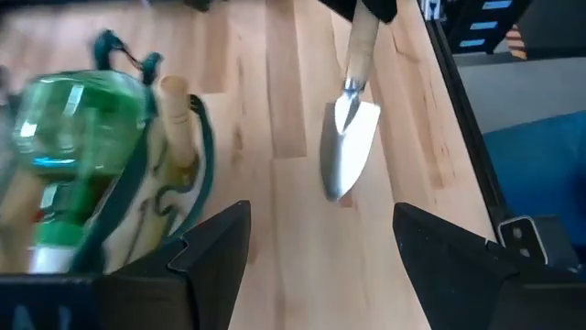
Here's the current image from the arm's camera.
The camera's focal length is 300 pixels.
The lateral shift required before the jaws line up with the trowel at (x=350, y=137) is 0.027 m right.
Aligning the TCP with the green spray bottle at (x=64, y=148) requires a shift to the left.
From where the picture was taken, the gardening bag at (x=166, y=193) is about 0.221 m away.
The z-distance from the camera to the green spray bottle at (x=64, y=148) is 0.195 m.
Relative to the end effector, the gardening bag at (x=166, y=193) falls on the left.
Only counting the approach direction, the trowel at (x=350, y=137) is forward of the fingertip plane by 0.098 m.
